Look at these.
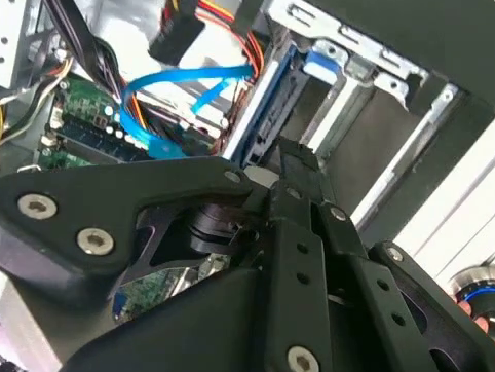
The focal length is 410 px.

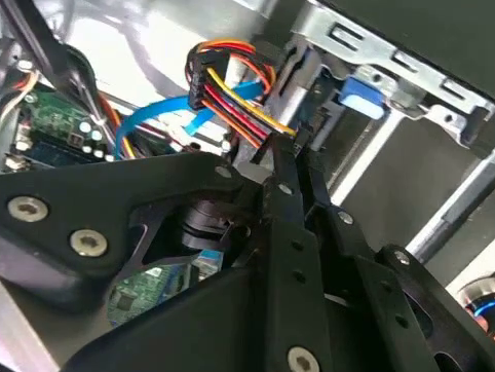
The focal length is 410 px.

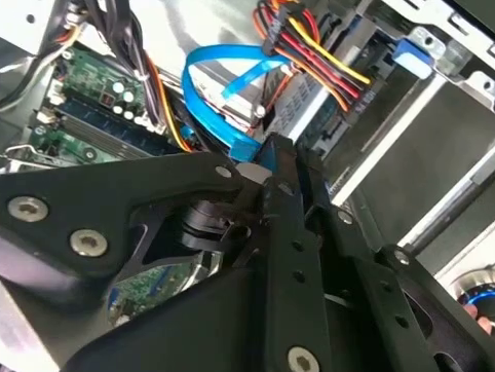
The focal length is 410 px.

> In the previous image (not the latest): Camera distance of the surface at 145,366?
60 millimeters
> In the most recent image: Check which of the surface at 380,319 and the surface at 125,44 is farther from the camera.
the surface at 125,44
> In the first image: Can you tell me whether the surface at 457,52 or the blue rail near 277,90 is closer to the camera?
the surface at 457,52
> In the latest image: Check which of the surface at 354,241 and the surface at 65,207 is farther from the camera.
the surface at 354,241
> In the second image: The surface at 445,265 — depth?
181 millimeters
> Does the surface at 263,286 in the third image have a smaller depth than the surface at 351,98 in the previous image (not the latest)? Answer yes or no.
yes
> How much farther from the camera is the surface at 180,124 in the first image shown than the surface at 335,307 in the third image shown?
232 millimeters
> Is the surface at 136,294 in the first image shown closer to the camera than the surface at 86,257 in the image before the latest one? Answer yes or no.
no
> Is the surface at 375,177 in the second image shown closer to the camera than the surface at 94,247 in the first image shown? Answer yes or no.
no
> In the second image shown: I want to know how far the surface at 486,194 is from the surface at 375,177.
117 millimeters
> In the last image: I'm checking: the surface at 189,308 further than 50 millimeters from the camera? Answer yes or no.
yes
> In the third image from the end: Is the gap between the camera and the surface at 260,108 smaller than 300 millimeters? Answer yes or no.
yes
